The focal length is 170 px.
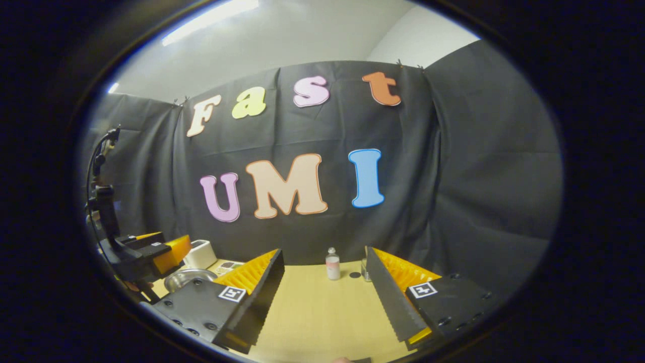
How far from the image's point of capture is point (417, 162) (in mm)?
684

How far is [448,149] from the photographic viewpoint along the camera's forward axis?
0.529 m

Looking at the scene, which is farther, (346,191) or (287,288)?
(346,191)

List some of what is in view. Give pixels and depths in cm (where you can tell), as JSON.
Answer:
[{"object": "small bottle", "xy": [332, 264], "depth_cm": 59.8}, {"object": "glass", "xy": [365, 275]}]

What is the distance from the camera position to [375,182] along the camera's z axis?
2.464ft

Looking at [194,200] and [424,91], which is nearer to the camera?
[424,91]

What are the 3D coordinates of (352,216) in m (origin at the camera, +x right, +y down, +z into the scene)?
(0.151, 0.179, 0.796)

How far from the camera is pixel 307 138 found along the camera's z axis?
0.763 metres

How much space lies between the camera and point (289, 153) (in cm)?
76.9

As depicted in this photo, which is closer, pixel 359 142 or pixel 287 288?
pixel 287 288

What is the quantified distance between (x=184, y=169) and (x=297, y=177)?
0.771 metres

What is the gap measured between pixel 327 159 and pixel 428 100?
0.662m

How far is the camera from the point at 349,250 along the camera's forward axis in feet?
2.628

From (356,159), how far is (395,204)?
0.328 m

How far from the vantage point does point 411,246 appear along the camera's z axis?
733mm

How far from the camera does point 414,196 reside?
0.731 m

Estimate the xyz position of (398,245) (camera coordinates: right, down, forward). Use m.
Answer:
(0.422, 0.378, 0.775)

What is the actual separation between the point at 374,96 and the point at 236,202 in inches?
38.42
